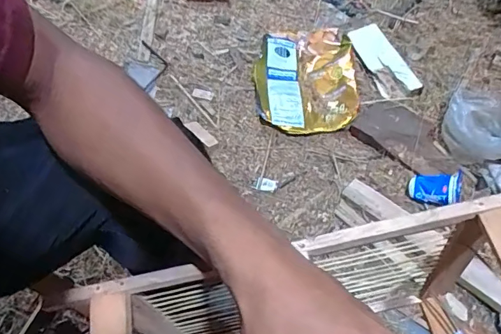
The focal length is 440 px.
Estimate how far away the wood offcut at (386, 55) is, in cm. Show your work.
Endpoints: (359, 27), (409, 92)
Actual size ≈ 19.0 cm
Size in the image = √((409 − 359)² + (92 − 27)²) = 82 px
Depth = focal length × actual size / size in the image = 440 × 19.0 / 82 = 102.0 cm
